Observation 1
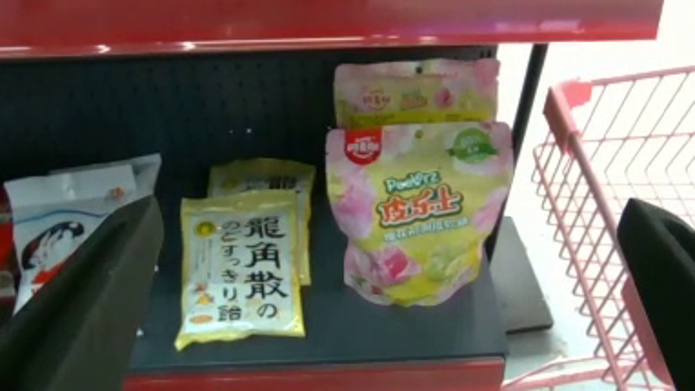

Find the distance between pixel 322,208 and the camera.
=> Somewhere near 0.723 metres.
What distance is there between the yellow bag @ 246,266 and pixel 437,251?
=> Roughly 0.205 metres.
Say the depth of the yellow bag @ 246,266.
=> I'd say 0.637 metres.
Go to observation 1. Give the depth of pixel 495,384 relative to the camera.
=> Close to 0.610 metres.
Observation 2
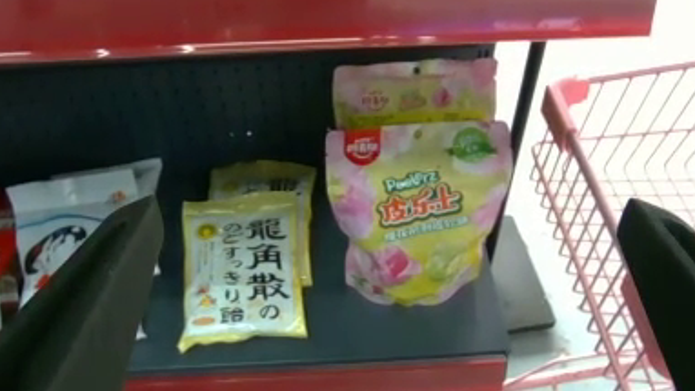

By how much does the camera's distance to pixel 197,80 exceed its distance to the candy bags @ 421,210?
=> Around 0.130 metres, I think.
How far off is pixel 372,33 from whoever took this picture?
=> Roughly 0.293 metres from the viewpoint.
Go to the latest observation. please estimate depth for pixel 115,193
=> Looks like 0.673 metres.
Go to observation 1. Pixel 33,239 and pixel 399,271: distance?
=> That's roughly 0.394 metres.
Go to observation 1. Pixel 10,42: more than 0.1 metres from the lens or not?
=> yes
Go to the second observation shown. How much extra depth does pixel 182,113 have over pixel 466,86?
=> Estimated 0.124 metres.
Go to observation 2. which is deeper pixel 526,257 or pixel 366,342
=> Pixel 526,257 sits farther back.
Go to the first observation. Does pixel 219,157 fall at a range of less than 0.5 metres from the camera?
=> no
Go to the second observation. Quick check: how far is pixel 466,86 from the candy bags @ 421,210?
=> I'd say 0.133 metres.
